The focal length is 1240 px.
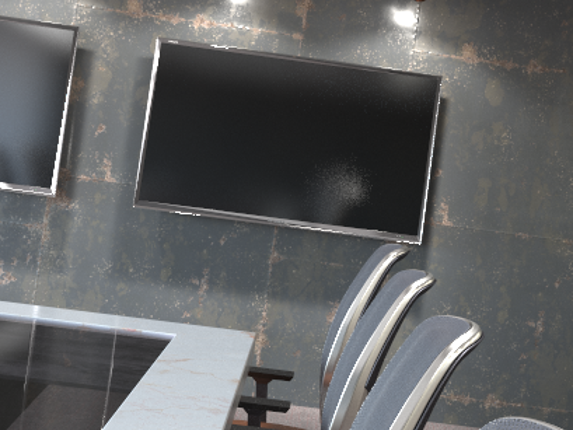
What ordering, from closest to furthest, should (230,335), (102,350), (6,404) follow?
(6,404) → (102,350) → (230,335)

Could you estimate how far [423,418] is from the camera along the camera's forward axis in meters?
2.15

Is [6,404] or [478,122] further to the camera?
[478,122]

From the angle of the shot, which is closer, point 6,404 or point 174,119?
point 6,404

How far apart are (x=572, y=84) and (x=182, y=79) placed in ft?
7.30

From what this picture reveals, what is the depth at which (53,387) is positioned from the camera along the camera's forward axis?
3.36 meters

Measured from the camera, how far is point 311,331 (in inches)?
281

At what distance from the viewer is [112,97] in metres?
7.11

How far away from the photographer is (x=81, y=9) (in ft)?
23.2

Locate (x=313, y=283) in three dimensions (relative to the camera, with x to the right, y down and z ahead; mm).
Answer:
(155, 386, 7133)

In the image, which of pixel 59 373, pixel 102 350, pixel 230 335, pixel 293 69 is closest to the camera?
pixel 59 373

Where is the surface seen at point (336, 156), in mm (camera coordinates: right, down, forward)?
(283, -330, 6966)

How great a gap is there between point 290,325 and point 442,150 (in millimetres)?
1314

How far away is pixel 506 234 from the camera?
709 centimetres

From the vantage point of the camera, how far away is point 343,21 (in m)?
7.05

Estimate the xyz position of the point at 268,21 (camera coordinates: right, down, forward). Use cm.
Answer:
(-11, -110, 706)

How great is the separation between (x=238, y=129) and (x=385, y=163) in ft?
2.77

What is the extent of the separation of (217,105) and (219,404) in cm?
378

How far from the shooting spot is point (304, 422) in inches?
267

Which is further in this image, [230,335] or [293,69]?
[293,69]

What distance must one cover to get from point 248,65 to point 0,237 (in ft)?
5.56

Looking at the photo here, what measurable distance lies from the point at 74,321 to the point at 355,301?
103 cm

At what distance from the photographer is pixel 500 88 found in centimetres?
704
